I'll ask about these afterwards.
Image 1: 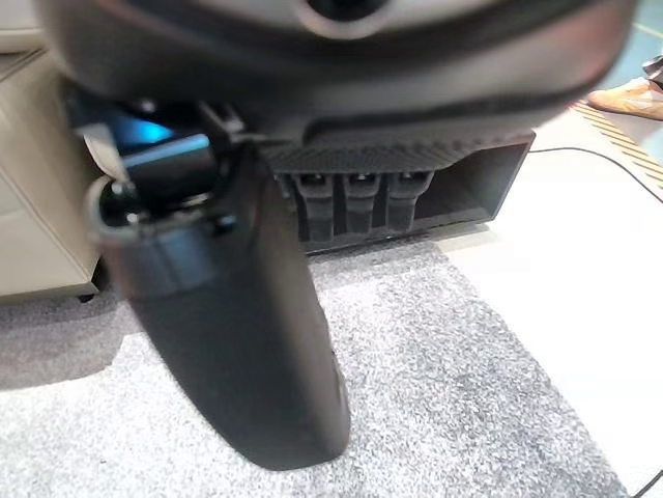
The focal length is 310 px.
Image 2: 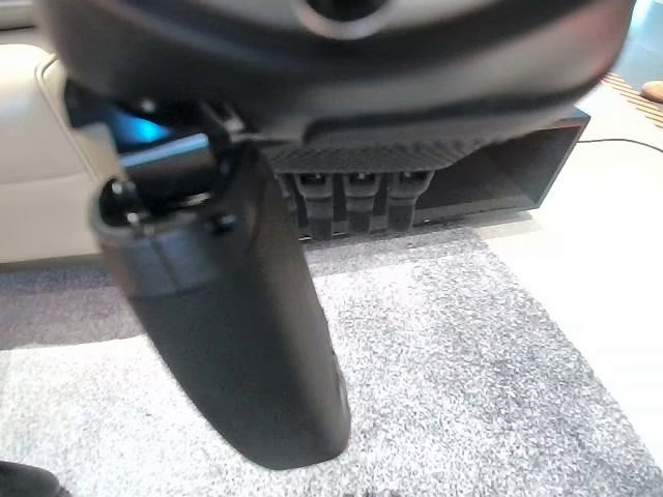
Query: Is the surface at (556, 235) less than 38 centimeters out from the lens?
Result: No
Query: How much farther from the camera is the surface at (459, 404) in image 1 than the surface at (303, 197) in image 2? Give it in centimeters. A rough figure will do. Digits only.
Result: 29
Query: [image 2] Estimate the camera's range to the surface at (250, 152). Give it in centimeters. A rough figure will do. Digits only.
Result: 7
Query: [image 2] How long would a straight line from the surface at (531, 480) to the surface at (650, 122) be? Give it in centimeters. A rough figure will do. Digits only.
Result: 114
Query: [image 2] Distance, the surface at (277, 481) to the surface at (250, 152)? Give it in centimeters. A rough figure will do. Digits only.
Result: 39
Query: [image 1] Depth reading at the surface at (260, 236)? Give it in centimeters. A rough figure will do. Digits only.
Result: 6
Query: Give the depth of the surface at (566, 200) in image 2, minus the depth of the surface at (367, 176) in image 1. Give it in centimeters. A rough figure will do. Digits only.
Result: 57
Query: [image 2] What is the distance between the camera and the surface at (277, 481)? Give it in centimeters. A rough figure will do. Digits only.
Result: 35
